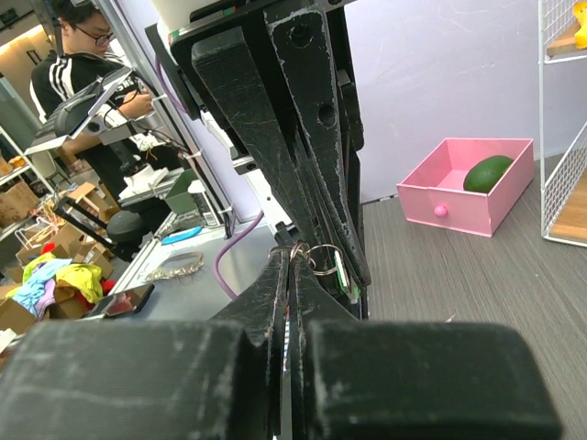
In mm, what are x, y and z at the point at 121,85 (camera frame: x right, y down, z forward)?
(-343, -265, 705)

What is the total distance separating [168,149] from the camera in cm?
136.6

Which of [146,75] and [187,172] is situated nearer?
[146,75]

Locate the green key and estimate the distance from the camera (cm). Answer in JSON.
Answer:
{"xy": [341, 276], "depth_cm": 16.3}

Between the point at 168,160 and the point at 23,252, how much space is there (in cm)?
252.0

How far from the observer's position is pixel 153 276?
803mm

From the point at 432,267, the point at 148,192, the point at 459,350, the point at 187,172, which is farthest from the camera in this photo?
the point at 148,192

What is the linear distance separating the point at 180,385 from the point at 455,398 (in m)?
0.023

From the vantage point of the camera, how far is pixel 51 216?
3.377m

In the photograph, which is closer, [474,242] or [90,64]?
[474,242]

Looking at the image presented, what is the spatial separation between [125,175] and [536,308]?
1.335 meters

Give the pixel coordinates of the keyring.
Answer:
(321, 259)

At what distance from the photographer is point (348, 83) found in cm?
17.5

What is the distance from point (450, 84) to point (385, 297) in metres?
0.414

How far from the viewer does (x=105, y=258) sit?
2.940 m

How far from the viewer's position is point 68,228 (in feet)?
10.132

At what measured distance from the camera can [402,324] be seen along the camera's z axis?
0.114 ft

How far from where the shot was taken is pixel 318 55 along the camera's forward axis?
137mm

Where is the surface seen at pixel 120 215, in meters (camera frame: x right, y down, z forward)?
(-0.825, -0.018, 1.692)
